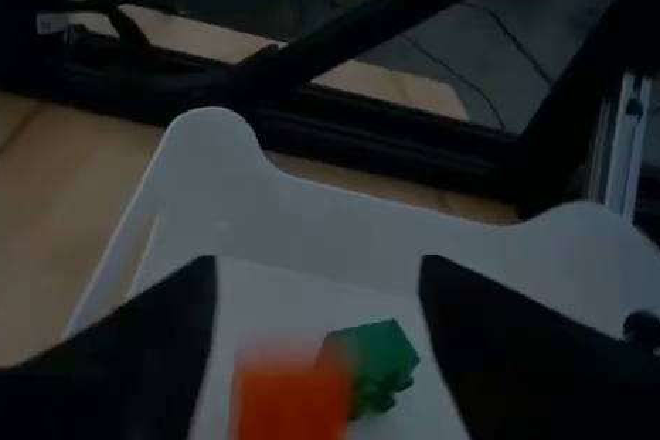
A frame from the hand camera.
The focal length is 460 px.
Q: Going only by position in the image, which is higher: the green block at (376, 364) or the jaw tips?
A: the jaw tips
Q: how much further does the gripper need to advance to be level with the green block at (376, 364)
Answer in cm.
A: 4.0 centimetres
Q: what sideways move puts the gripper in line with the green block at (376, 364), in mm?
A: 24 millimetres right
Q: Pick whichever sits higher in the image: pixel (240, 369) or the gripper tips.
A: the gripper tips
